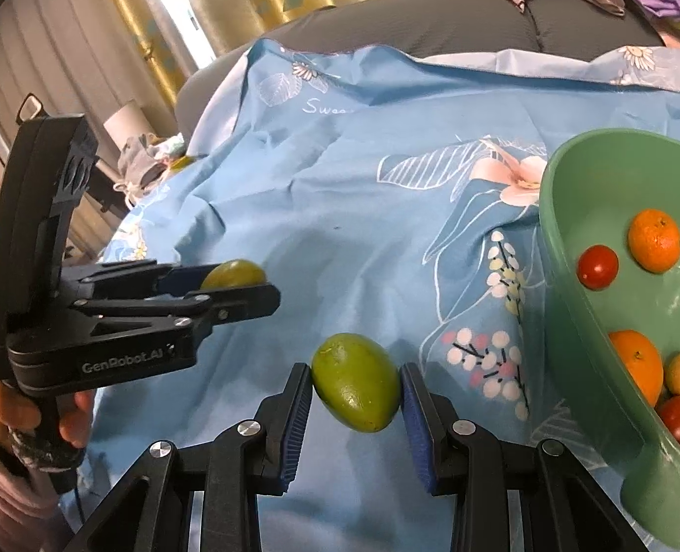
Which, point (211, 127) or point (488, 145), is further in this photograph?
point (211, 127)

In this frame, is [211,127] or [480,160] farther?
[211,127]

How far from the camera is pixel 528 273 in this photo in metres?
0.14

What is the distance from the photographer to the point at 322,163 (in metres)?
0.30

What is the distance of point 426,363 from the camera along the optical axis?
0.452ft

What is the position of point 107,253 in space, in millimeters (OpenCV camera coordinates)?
(-391, -43, 400)

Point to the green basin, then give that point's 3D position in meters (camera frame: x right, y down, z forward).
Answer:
(580,191), at (0.133, -0.050, 0.127)

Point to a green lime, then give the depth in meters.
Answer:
(356,381), 0.101 meters

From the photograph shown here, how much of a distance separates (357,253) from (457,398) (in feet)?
0.45

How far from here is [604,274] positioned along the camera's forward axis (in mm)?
123

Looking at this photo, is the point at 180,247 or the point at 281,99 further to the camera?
the point at 281,99

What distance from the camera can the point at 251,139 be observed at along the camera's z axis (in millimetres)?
470

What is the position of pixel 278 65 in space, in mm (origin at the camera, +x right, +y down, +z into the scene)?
(-115, -385, 449)

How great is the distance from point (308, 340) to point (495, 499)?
0.15 metres

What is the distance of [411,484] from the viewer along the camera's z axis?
10.6 centimetres

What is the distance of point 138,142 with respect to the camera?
2.031ft

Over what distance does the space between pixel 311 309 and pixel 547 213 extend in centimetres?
15.5

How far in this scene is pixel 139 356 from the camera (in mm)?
89

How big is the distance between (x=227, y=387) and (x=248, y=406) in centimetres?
2.5
